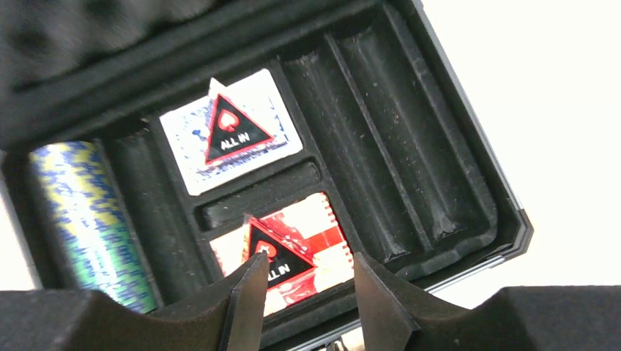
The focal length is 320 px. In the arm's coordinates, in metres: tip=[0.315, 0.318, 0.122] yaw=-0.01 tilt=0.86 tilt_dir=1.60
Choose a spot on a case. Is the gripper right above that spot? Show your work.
Case: at (398, 159)
Going straight down, the gripper lands at: (317, 243)
Offset right in the picture ≈ 0.063 m
Offset up in the picture ≈ 0.064 m
Picture right, in the arm's axes = (cos(yaw), sin(yaw)) = (cos(-0.01), sin(-0.01)) = (1.000, -0.010)
Picture up, in the arm's axes = (-sin(yaw), cos(yaw)) = (0.010, 1.000)
Move = offset right × picture right + offset up × picture up = 0.063 × (1.000, -0.010) + 0.064 × (0.010, 1.000) = (0.064, 0.063) m
Target = tip + move = (0.315, 0.318) + (0.064, 0.063) = (0.379, 0.381) m
Length of the move = √(0.064² + 0.063²) = 0.090 m
Lined up (within 0.02 m)? 0.090 ≥ 0.02, so no
